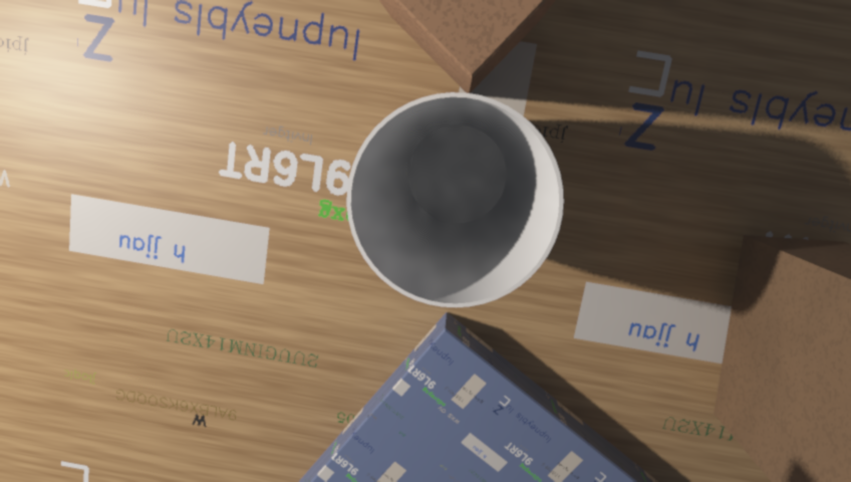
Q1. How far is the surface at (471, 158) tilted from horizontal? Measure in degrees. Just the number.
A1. 0

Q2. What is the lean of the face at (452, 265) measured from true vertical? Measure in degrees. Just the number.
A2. 4

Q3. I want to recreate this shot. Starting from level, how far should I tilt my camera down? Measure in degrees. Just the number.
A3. 78

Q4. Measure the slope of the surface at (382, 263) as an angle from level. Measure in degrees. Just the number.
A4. 89

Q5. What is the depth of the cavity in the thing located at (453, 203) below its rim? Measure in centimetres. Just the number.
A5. 10

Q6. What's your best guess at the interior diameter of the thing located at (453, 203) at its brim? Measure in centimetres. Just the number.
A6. 7

